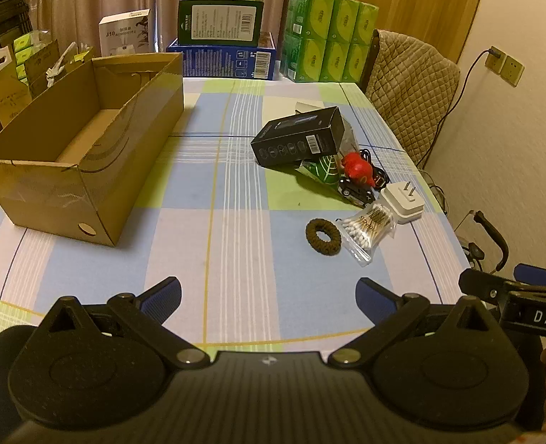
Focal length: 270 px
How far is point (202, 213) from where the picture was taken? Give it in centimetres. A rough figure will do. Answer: 34
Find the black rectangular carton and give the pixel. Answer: (300, 141)
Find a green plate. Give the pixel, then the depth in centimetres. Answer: no green plate visible
